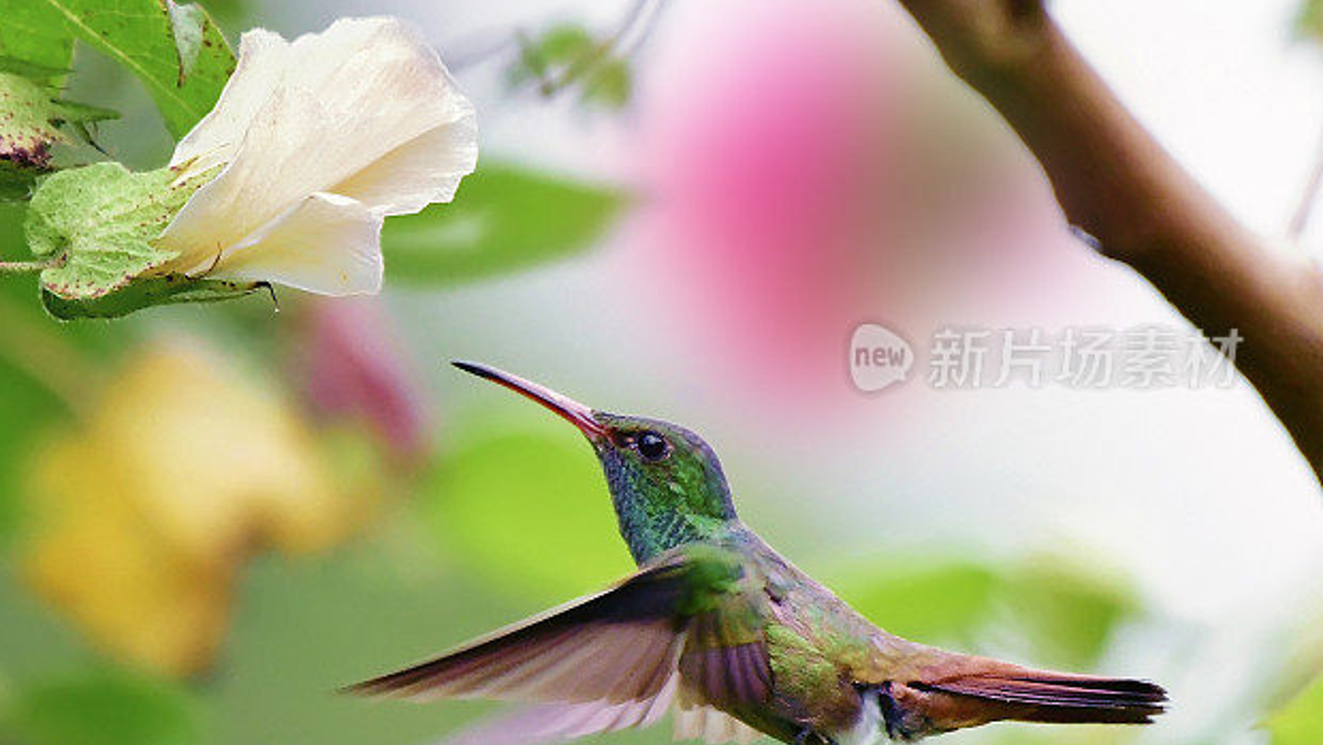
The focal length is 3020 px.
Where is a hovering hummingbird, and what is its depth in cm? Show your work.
Position in the image: (720, 637)
Edges: (348, 688), (1161, 701)
Size in pixels = √((1161 - 348)² + (701 - 688)²) = 813 px
Real size ≈ 10.8 cm
Depth = focal length × real size / size in pixels = 3020 × 10.8 / 813 = 40.1 cm
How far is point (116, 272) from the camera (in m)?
0.37
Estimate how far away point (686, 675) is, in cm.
40.1
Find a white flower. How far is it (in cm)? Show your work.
Position in the image: (319, 156)
Edges: (176, 270), (440, 62)
Size in pixels = √((440 - 176)² + (270 - 62)²) = 336 px
Real size ≈ 4.0 cm
Depth = focal length × real size / size in pixels = 3020 × 4.0 / 336 = 36.0 cm
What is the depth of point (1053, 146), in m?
0.41
